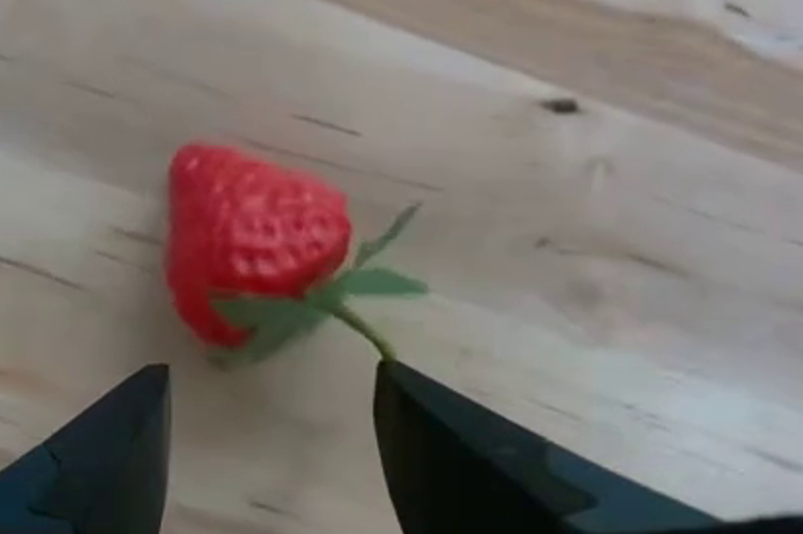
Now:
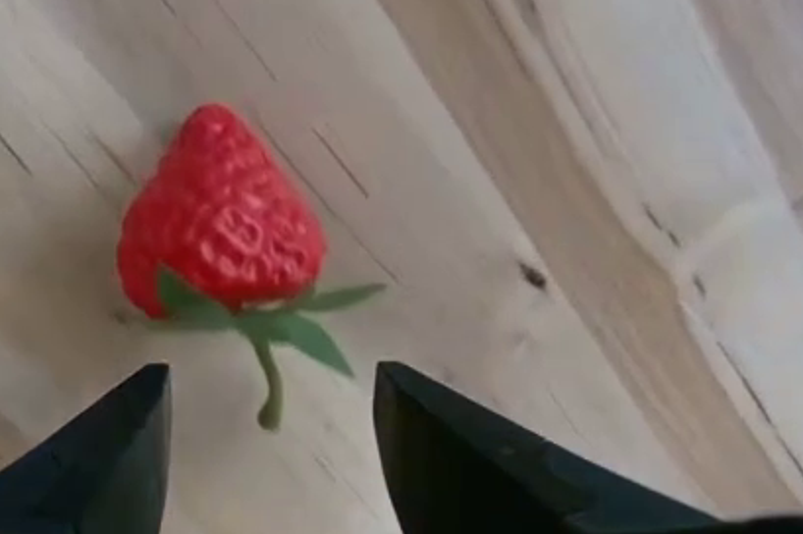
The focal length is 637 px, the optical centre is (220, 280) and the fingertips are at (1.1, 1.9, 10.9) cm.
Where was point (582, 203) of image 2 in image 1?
[559, 16]
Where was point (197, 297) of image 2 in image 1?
[259, 306]
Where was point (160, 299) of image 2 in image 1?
[230, 326]
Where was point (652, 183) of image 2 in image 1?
out of view
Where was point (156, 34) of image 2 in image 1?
[114, 123]
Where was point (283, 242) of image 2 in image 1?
[300, 218]
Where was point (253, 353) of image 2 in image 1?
[341, 322]
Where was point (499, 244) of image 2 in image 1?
[508, 99]
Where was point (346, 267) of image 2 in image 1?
[377, 203]
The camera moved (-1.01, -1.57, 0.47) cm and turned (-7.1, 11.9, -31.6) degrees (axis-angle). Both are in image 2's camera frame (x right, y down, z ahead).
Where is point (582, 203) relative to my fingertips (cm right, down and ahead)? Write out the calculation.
In image 1: (559, 16)
Lens distortion: small
Without the rotation = (559, 16) rotated by (7.1, -11.9, 31.6) degrees = (519, 129)
Shift in y = 129 − 203 = -74 px
Pixels from centre = 129 − 280 = -151 px
Depth = (focal length × move down − pixels from centre × move ahead) ÷ shift = (637 × (-1.57) − (-151) × 0.47) ÷ (-74) = (-1000.09 − (-70.97)) ÷ (-74) = -929.12 ÷ (-74) = 12.6 cm
Right of the camera = (x − centre x) × depth ÷ focal length = (582 − 220) × 12.6 ÷ 637 = 7.2 cm
Down from the camera = (y − centre y) × depth ÷ focal length = (203 − 280) × 12.6 ÷ 637 = -1.5 cm
Offset = (right, down, depth) − fingertips = (7.2, -1.5, 12.6) − (1.1, 1.9, 10.9) = (6.1, -3.4, 1.7) cm
Between the fingers? no
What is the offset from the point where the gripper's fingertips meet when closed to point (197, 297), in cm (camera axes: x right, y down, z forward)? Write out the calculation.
In image 1: (259, 306)
Lens distortion: small
Without the rotation = (259, 306) rotated by (7.1, -11.9, 31.6) degrees = (134, 211)
Shift in y = 211 − 297 = -86 px
Pixels from centre = 211 − 280 = -69 px
Depth = (focal length × move down − pixels from centre × move ahead) ÷ shift = (637 × (-1.57) − (-69) × 0.47) ÷ (-86) = (-1000.09 − (-32.43)) ÷ (-86) = -967.66 ÷ (-86) = 11.3 cm
Right of the camera = (x − centre x) × depth ÷ focal length = (197 − 220) × 11.3 ÷ 637 = -0.4 cm
Down from the camera = (y − centre y) × depth ÷ focal length = (297 − 280) × 11.3 ÷ 637 = 0.3 cm
Offset = (right, down, depth) − fingertips = (-0.4, 0.3, 11.3) − (1.1, 1.9, 10.9) = (-1.5, -1.6, 0.4) cm
Between the fingers? maybe
